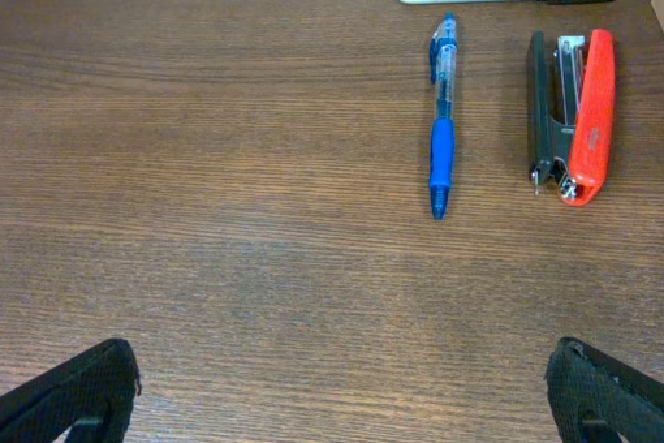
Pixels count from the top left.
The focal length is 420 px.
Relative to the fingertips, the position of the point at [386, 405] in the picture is lower.
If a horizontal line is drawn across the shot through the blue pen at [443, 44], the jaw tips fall below it.
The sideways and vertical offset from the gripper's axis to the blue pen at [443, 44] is 5.7 cm right and 5.0 cm up.
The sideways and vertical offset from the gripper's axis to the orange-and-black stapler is 11.0 cm right and 2.6 cm up.
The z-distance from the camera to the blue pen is 25.1 cm.
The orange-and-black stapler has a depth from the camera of 20.7 cm.
